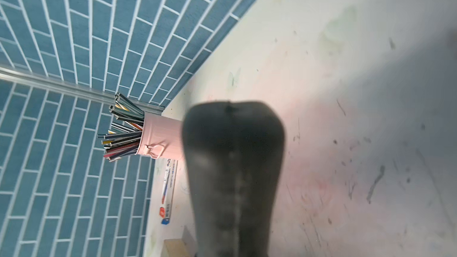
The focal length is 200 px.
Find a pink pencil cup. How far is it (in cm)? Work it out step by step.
Pixel: (160, 144)
Edges: (159, 157), (168, 118)
Apparent span = sqrt((168 - 159)**2 + (157 - 118)**2) = 40 px
True span ~ 8.5 cm
Depth = focal length * true span / apparent span = 200 * 8.5 / 40 = 42.5 cm
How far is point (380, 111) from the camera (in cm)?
16.4
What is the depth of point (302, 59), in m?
0.243
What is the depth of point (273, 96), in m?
0.276
